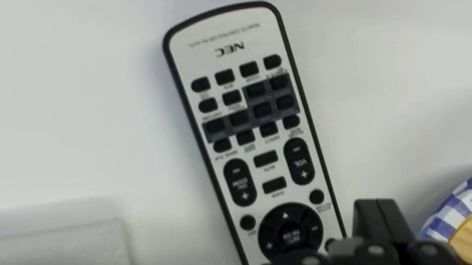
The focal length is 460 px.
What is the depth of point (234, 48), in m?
0.197
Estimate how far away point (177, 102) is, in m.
0.211
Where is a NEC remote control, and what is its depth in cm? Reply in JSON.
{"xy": [227, 52], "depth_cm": 19.7}
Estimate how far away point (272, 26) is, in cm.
19.8
